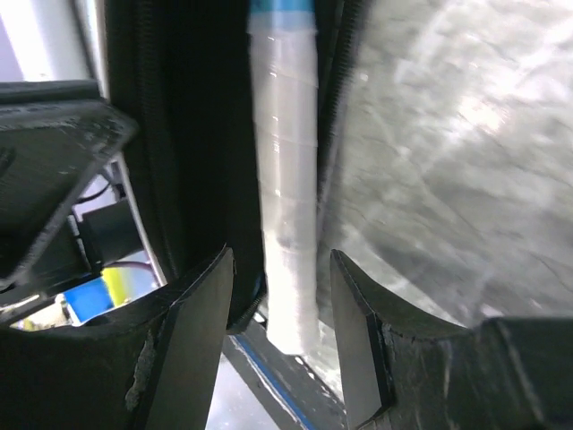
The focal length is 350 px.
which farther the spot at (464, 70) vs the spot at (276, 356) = spot at (276, 356)
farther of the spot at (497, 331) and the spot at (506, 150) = spot at (506, 150)
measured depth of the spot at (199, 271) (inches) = 4
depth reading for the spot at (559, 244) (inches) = 4
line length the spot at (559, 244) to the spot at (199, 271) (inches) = 4
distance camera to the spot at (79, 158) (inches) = 4
